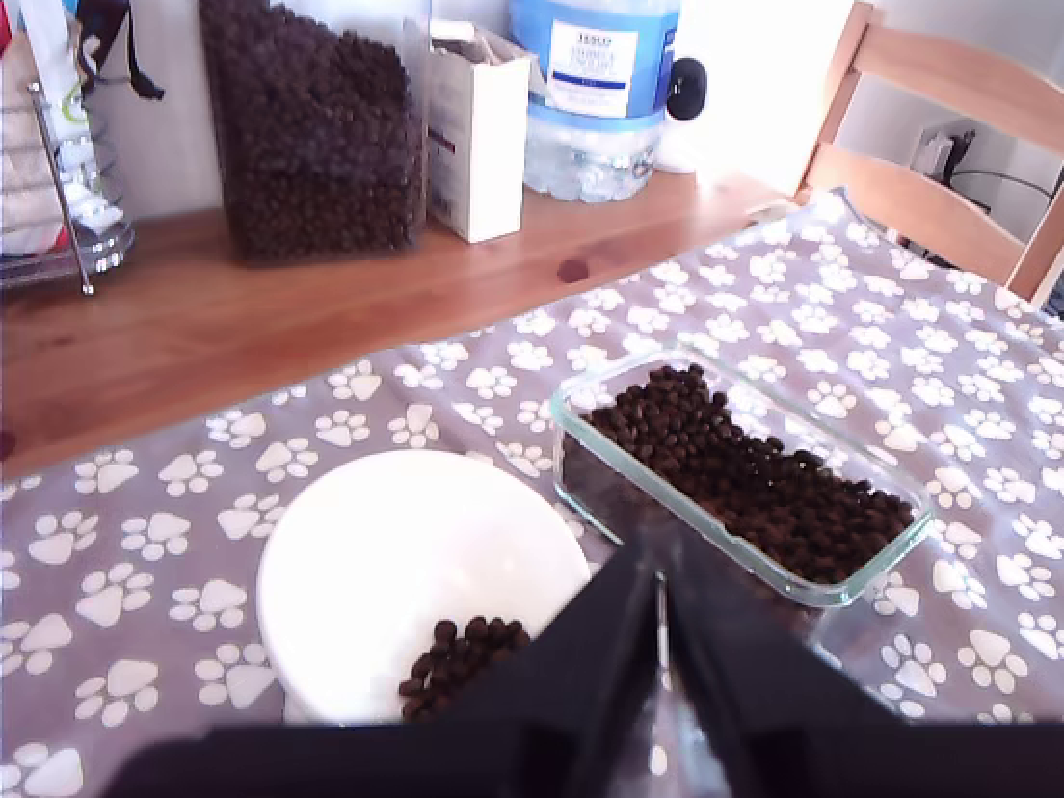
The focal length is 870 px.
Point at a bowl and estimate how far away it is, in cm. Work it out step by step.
Position in the image: (396, 544)
Endpoints: (270, 653), (532, 491)
Apparent size = sqrt((532 - 270)^2 + (653 - 491)^2) = 308 px
True size ≈ 12.6 cm
Distance = focal length * true size / apparent size = 870 * 12.6 / 308 = 35.6 cm
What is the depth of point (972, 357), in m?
0.678
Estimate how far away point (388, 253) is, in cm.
68.7
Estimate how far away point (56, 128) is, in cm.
53.2
